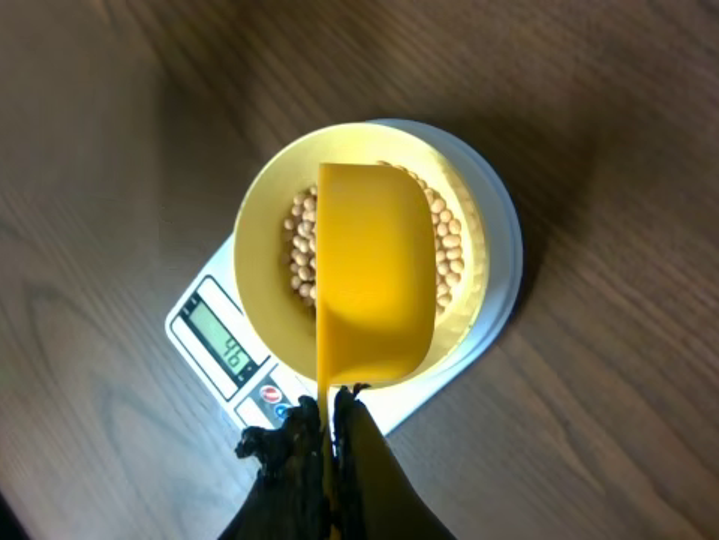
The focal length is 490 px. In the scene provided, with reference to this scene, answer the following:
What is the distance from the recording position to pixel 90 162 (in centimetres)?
35.9

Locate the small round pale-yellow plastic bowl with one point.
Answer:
[265, 225]

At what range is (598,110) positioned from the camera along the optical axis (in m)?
0.26

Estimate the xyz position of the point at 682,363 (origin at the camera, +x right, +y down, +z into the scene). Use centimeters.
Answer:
(16.0, 4.7, 25.7)

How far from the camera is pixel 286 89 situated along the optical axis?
31.1 cm

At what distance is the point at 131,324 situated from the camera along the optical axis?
35.3cm

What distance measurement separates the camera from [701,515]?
0.844ft

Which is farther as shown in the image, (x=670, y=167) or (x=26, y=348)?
(x=26, y=348)

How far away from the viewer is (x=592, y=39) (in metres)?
0.26

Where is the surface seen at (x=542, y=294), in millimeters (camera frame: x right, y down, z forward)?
(98, 13, 273)

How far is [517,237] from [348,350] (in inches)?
7.23

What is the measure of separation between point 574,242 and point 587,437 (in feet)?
0.34

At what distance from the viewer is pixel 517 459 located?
0.919 feet

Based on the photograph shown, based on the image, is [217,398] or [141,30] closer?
[217,398]

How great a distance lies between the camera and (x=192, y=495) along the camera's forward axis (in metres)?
0.34

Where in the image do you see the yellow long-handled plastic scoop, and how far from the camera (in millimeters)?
(372, 270), 95 millimeters

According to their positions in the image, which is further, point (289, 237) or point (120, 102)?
point (120, 102)

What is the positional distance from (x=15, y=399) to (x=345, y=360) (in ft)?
1.42

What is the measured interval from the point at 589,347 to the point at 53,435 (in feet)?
1.33
